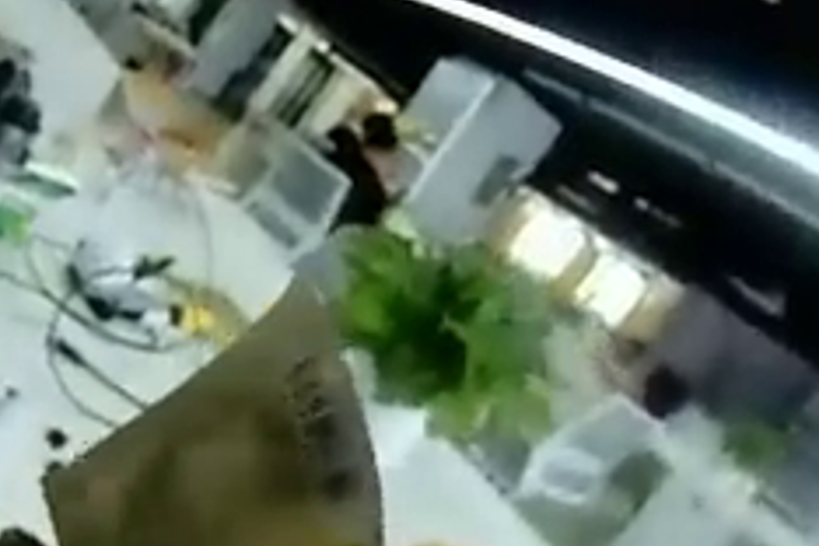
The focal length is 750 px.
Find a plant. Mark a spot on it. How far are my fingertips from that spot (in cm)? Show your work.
Where the fingertips would meet: at (433, 523), depth ≈ 12.8 cm
Plant: at (446, 323), depth ≈ 93.7 cm
Forward = object depth − fingertip depth = 93.7 − 12.8 = 80.9 cm
Right of the fingertips ≈ 8.3 cm
Down from the fingertips ≈ 7.7 cm
Straight-line distance = √(forward² + right² + down²) = √(80.9² + 8.3² + 7.7²) = 81.7 cm
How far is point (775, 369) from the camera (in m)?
4.732
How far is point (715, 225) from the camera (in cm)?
520.5
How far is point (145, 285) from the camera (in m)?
0.987
